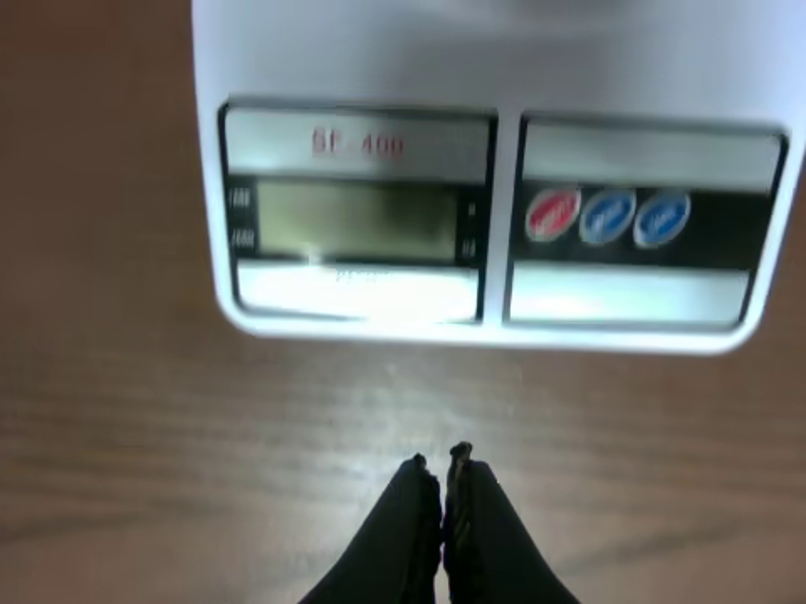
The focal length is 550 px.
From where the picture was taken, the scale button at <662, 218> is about 5.6 in away.
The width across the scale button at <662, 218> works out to 0.5 in.
